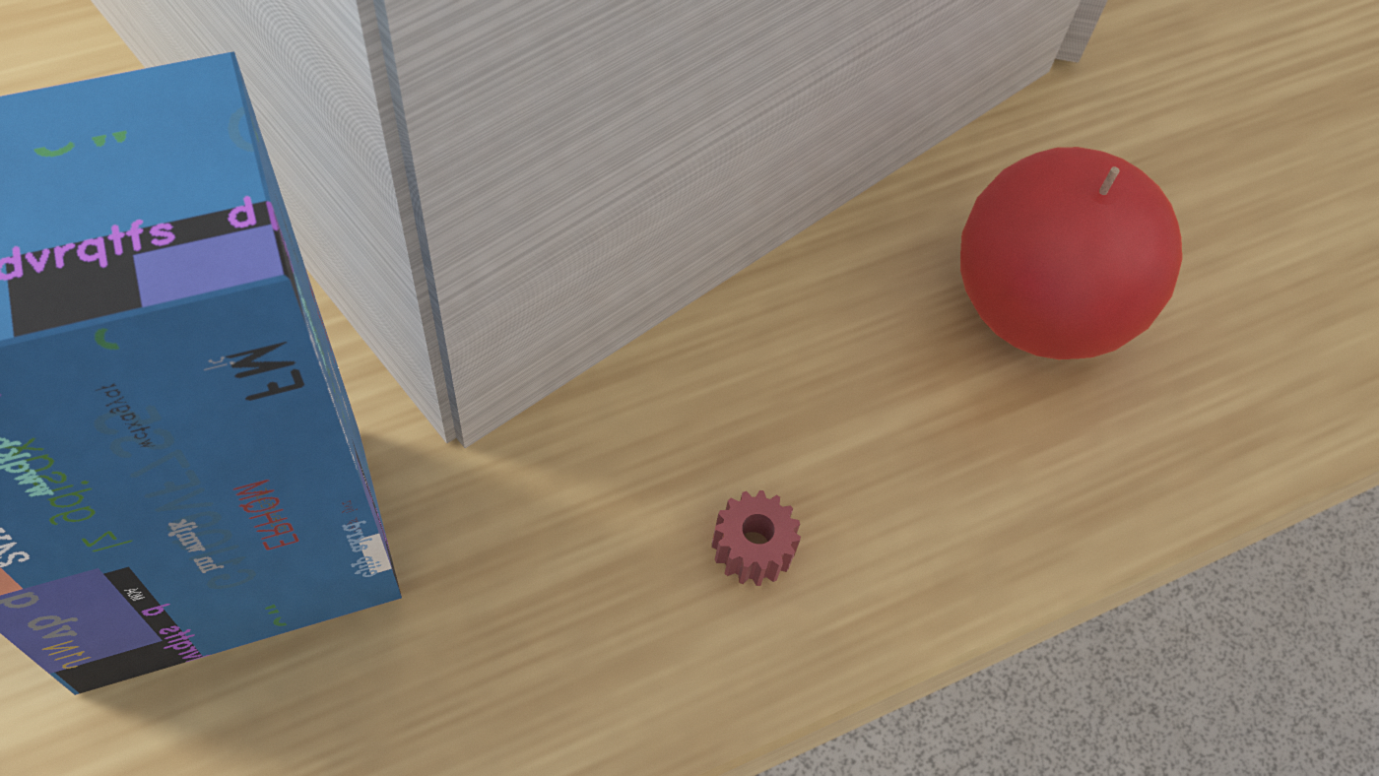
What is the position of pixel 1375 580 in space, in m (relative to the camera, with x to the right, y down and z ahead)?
(0.614, 0.172, 1.124)

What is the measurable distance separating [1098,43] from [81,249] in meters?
0.407

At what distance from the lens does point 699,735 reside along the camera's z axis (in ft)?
1.163

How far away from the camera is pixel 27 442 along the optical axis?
0.242m

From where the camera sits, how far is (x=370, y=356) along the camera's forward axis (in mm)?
409

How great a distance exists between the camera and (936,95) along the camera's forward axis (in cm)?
43.9

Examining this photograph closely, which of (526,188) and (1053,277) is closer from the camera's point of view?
(526,188)

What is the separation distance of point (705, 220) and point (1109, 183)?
12.2 centimetres

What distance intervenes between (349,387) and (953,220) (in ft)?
0.720

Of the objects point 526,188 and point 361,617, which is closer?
point 526,188

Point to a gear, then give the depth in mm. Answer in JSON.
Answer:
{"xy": [762, 523], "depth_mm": 380}

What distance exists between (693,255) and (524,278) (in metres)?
0.077

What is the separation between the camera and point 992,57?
44.8 cm

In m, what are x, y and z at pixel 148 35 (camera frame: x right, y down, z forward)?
(-0.183, -0.119, 0.424)

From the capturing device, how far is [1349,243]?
18.20 inches

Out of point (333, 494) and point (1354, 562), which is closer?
point (333, 494)

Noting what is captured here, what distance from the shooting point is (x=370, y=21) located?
245 mm

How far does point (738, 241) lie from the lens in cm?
41.8
